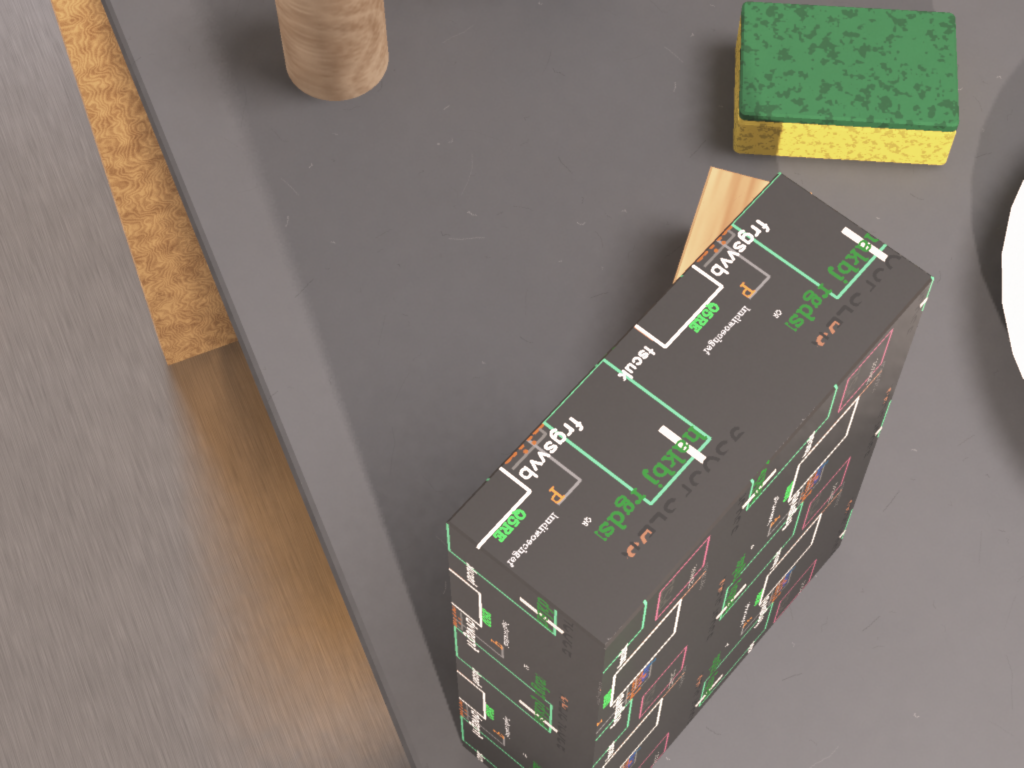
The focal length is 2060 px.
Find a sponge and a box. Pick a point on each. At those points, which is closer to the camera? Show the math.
Sponge: pixel (845, 83), depth ≈ 86.8 cm
Box: pixel (679, 492), depth ≈ 58.8 cm
Compare the depths: 58.8 < 86.8
Closer: box
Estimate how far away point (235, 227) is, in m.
0.873
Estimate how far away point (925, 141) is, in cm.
87.0
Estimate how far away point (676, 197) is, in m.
0.879
